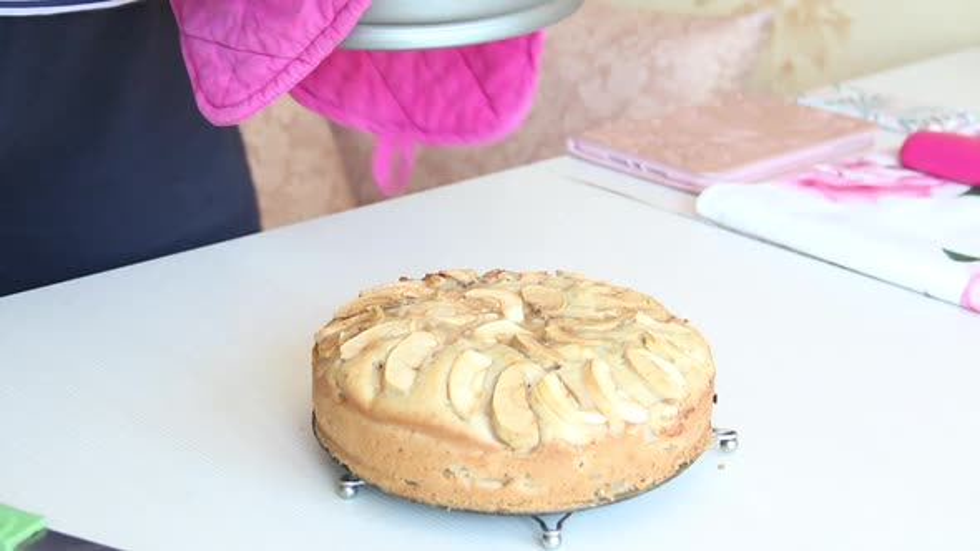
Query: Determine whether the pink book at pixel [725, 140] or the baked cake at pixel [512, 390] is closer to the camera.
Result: baked cake
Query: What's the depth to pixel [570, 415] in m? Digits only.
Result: 1.21
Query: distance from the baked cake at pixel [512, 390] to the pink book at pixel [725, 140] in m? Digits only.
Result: 0.67
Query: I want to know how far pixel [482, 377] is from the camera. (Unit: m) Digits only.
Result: 1.23
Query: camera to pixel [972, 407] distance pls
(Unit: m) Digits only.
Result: 1.38
